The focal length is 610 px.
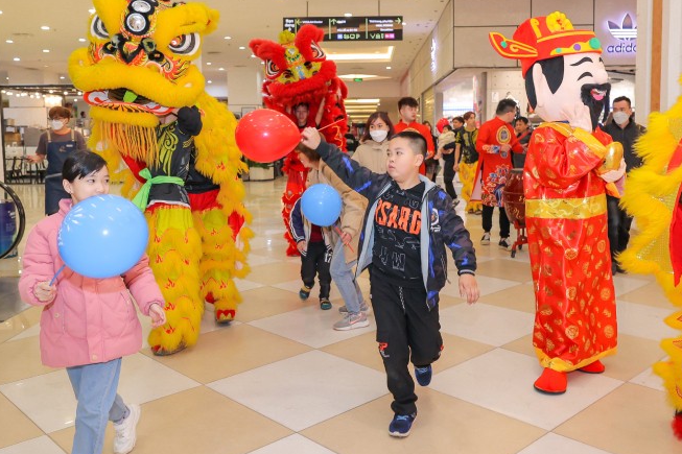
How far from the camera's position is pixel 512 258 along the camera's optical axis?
6174 millimetres

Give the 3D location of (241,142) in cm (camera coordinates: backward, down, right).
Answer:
(-305, -42, -50)

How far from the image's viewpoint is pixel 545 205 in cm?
286

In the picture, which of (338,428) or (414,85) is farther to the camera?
(414,85)

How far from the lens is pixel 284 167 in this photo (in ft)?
17.3

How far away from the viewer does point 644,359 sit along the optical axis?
131 inches

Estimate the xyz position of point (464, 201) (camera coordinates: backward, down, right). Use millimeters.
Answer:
(-11481, -468, 2289)

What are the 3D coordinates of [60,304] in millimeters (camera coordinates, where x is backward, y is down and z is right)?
(-1893, 242, -880)

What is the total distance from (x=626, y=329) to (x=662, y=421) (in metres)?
1.34

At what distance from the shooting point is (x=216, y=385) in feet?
9.68

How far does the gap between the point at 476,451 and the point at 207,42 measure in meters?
15.4

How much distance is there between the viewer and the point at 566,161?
8.87 ft

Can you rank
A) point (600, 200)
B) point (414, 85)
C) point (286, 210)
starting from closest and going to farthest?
point (600, 200) < point (286, 210) < point (414, 85)

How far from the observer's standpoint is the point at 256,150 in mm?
2974

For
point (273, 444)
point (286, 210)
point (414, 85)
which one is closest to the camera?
point (273, 444)

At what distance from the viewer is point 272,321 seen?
13.2ft

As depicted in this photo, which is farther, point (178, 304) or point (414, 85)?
point (414, 85)

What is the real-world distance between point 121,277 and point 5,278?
4.03 m

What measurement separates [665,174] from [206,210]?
8.34 ft

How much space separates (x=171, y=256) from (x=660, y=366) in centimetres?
237

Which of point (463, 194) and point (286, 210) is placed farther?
point (463, 194)

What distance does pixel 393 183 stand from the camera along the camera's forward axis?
2544 millimetres

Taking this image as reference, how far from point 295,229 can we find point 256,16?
10443mm
